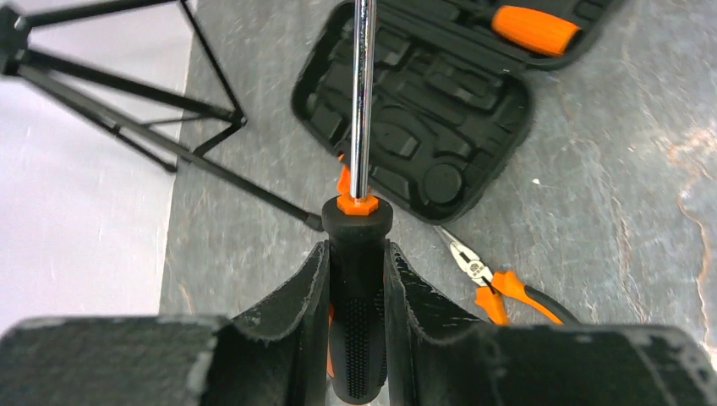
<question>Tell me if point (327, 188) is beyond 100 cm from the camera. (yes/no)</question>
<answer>no</answer>
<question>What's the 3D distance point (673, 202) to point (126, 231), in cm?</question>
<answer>about 68.1 cm</answer>
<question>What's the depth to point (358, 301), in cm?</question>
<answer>about 12.9 cm</answer>
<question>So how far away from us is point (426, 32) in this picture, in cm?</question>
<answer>about 33.2 cm</answer>
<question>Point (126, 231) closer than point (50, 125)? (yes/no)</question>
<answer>no</answer>
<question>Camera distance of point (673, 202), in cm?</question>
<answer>about 24.8 cm</answer>
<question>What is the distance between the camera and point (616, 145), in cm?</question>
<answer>about 26.9 cm</answer>
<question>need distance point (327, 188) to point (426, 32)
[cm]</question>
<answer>about 19.5 cm</answer>
